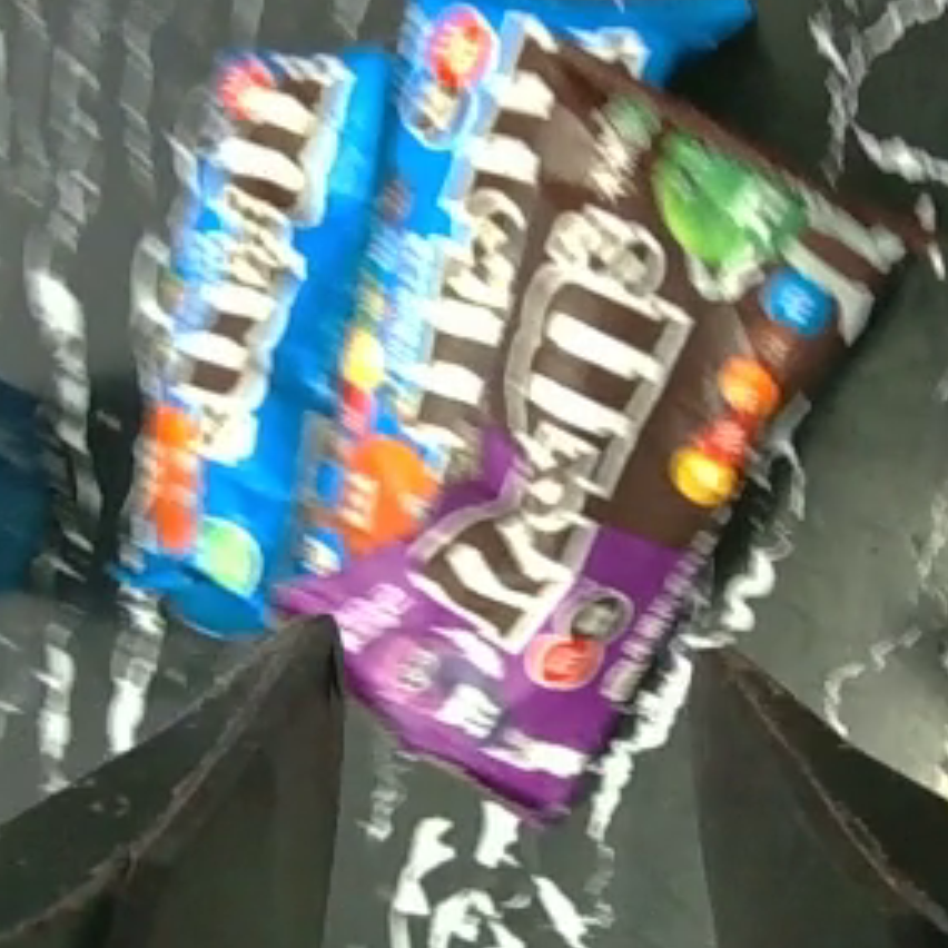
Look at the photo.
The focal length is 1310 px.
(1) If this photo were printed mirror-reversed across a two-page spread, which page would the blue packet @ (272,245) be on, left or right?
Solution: right
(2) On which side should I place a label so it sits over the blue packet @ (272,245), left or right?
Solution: left
